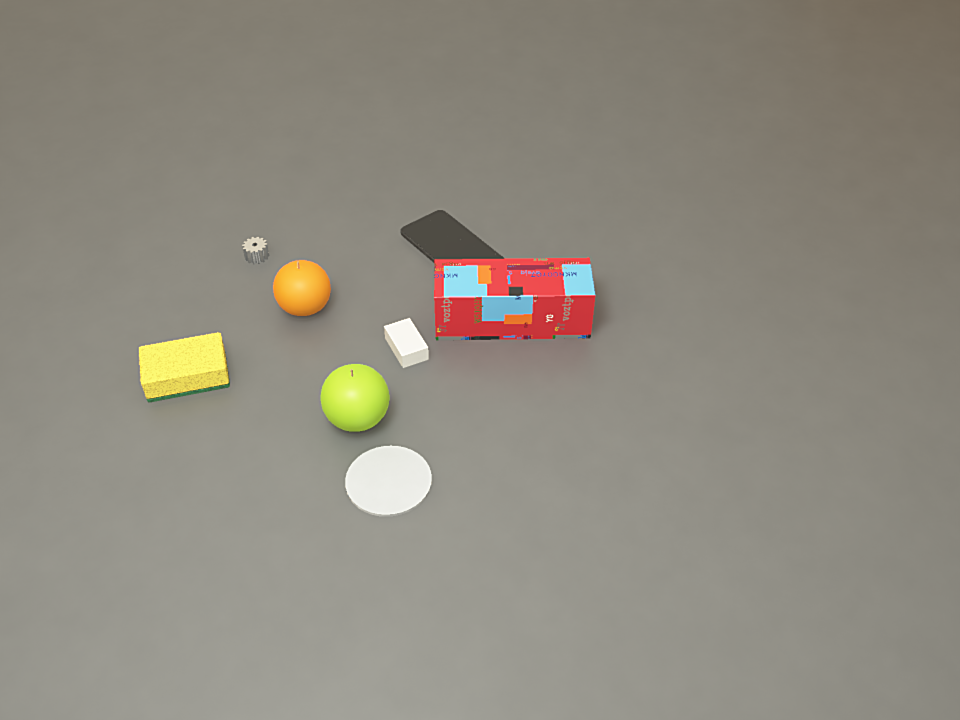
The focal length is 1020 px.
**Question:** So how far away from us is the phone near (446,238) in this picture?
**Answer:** 1.42 m

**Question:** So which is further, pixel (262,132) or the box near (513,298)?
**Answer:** pixel (262,132)

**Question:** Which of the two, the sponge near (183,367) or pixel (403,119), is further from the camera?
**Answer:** pixel (403,119)

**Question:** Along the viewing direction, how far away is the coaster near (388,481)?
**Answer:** 1.13 m

